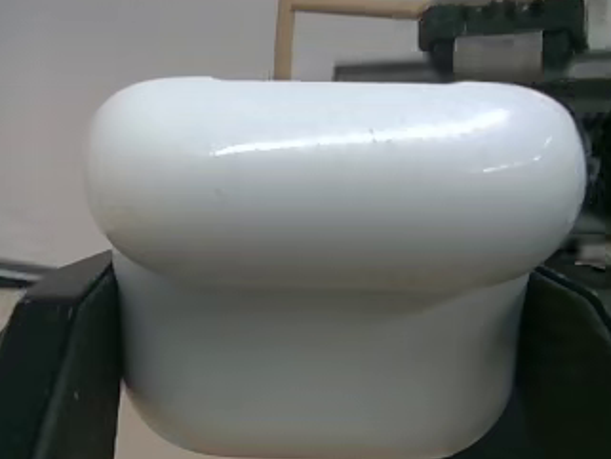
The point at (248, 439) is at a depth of 9.4 cm.
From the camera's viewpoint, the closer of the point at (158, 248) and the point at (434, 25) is the point at (158, 248).
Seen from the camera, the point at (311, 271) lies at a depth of 8.0 cm.
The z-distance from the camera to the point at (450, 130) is 7.9 cm.
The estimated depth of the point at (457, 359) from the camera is 9.2 cm.
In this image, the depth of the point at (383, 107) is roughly 8.1 cm.
